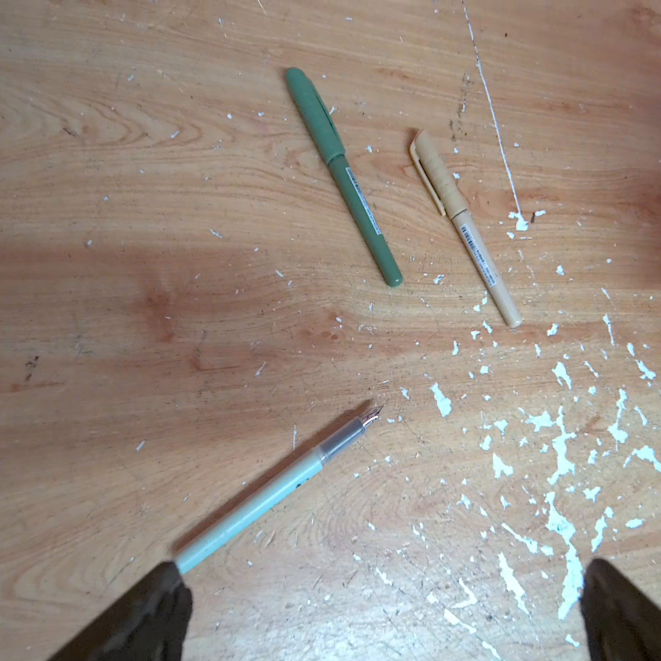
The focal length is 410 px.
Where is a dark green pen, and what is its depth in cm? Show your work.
Pixel: (341, 176)
Endpoints: (292, 68), (397, 286)
Span in pixels = sqrt((397 - 292)**2 + (286 - 68)**2) = 242 px
Actual span ~ 14.1 cm
Distance from the camera = focal length * actual span / span in pixels = 410 * 14.1 / 242 = 23.9 cm
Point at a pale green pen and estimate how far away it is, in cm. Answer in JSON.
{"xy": [273, 491], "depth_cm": 20.7}
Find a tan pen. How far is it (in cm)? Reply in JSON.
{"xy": [468, 229], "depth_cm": 27.3}
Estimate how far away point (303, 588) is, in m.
0.213
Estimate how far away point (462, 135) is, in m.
0.297
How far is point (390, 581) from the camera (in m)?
0.228
